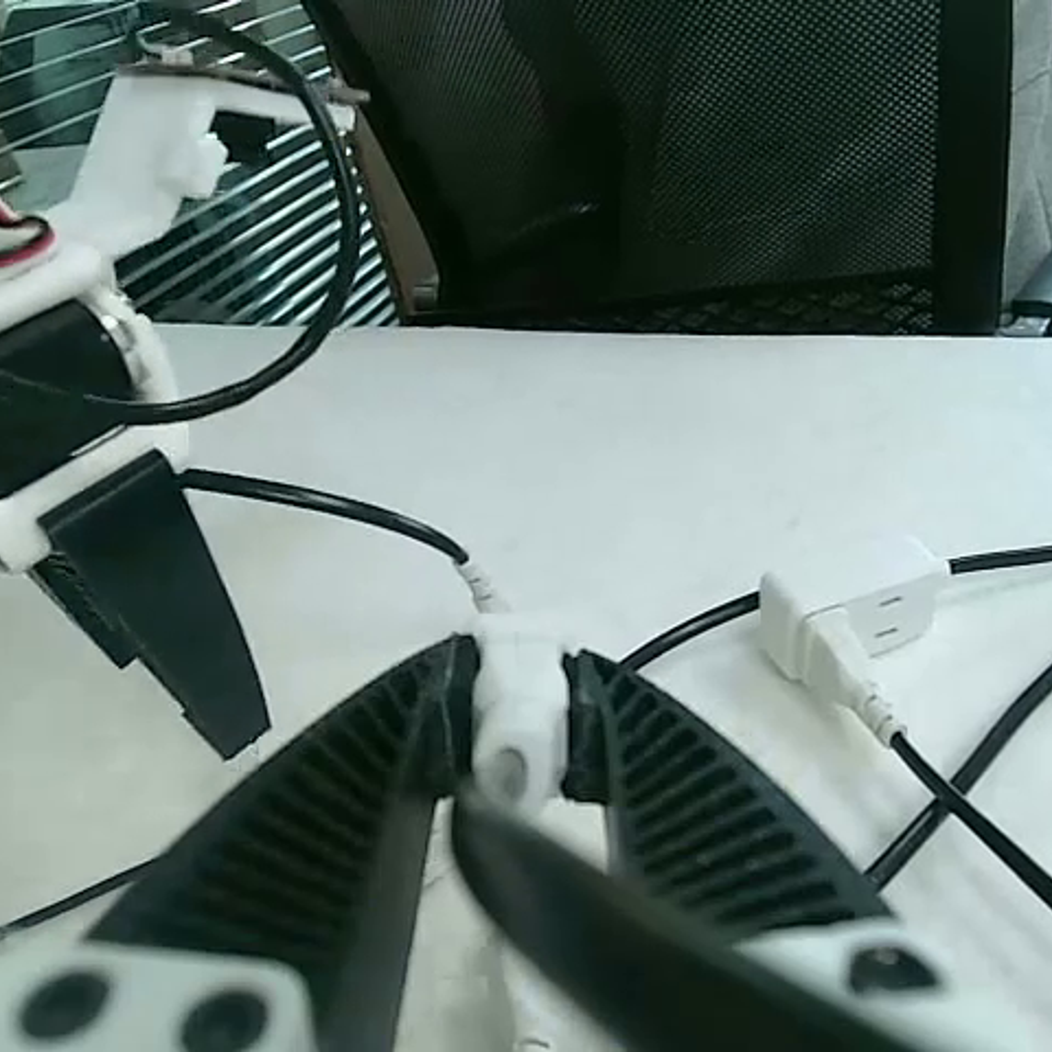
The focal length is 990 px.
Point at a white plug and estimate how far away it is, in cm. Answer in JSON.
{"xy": [838, 603], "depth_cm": 27.1}
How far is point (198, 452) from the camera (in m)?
0.45
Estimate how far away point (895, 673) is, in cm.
28.5
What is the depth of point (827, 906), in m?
0.09
